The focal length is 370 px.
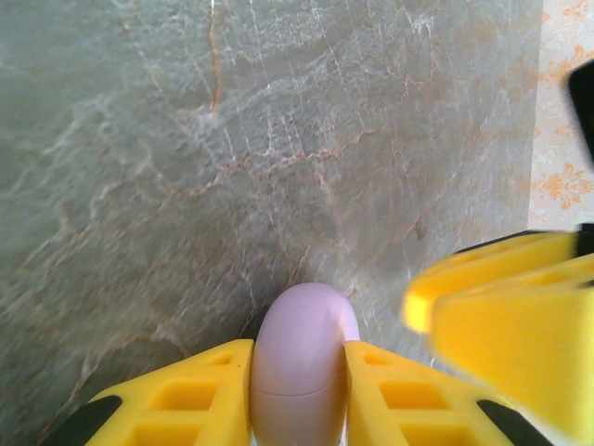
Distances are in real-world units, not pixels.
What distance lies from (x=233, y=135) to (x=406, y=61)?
0.358 feet

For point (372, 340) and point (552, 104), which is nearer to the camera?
point (372, 340)

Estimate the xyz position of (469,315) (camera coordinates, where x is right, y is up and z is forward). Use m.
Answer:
(0.046, -0.024, 0.094)

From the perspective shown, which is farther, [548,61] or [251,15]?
[548,61]

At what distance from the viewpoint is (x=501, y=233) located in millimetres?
348

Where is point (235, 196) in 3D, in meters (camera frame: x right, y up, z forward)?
(-0.015, 0.007, 0.095)

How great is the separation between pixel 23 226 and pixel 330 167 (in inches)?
3.55

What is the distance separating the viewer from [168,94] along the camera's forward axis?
0.258ft

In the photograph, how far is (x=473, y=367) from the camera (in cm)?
9.2

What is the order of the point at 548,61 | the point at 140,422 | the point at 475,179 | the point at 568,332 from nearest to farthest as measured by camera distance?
1. the point at 140,422
2. the point at 568,332
3. the point at 475,179
4. the point at 548,61

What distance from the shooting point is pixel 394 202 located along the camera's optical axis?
167mm

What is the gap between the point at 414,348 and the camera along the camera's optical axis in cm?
20.1

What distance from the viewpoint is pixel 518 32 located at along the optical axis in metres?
0.329

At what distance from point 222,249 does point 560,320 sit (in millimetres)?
80

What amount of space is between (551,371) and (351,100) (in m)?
0.100

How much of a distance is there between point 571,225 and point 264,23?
54.5cm

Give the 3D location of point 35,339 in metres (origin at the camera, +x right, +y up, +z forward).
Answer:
(-0.045, -0.020, 0.064)

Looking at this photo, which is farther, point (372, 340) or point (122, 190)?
point (372, 340)

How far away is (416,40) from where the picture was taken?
16.9cm

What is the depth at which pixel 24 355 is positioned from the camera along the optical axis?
0.063m

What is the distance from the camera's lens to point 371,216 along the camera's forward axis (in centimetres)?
15.1

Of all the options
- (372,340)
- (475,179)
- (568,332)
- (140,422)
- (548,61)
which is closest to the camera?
(140,422)

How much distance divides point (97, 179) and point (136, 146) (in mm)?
11
